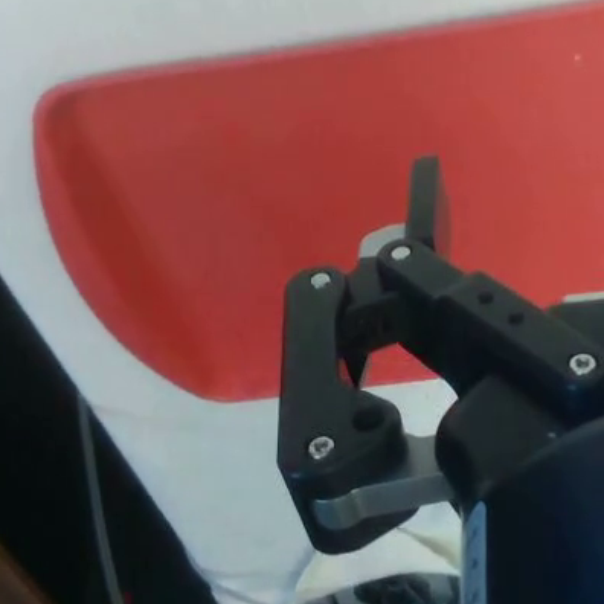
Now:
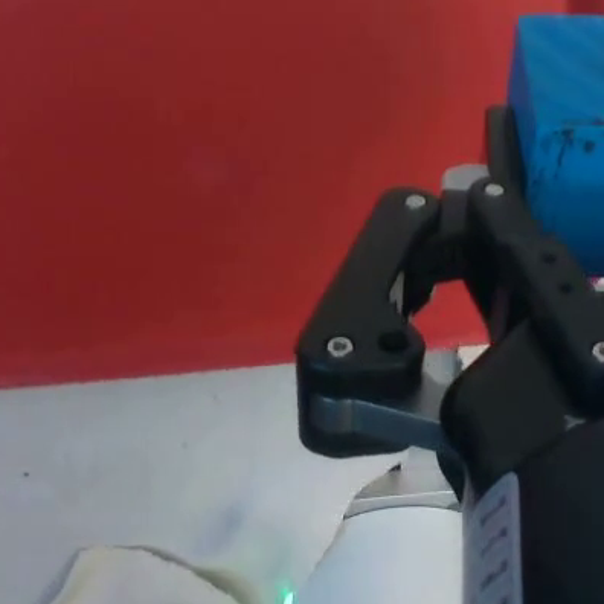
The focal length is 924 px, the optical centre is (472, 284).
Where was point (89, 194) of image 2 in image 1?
[331, 253]
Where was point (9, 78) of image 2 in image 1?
[276, 178]
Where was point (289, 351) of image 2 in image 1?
hidden
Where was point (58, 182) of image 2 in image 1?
[310, 246]
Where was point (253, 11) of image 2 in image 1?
[444, 118]
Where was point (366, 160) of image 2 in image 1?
[533, 215]
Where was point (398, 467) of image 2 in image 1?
hidden
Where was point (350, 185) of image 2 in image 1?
[521, 234]
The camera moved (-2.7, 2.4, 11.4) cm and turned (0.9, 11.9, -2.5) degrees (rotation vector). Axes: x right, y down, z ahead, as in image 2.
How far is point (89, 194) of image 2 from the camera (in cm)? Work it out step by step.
In image 1: (331, 253)
Lens distortion: small
Corrected for the turn = (331, 253) rotated by (-0.9, -11.9, 2.5) degrees = (127, 255)
Disparity in y = 255 - 194 = 61 px
Pixels from centre = 255 - 284 = -29 px
Depth = (focal length × move down - pixels from centre × move ahead) / disparity = (924 × 2.4 - (-29) × 11.4) / 61 = (2217.6 - (-330.6)) / 61 = 2548.2 / 61 = 41.8 cm
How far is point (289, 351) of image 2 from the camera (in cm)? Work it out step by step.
In image 1: hidden, so can't triangulate
Estimated depth ≈ 50.2 cm
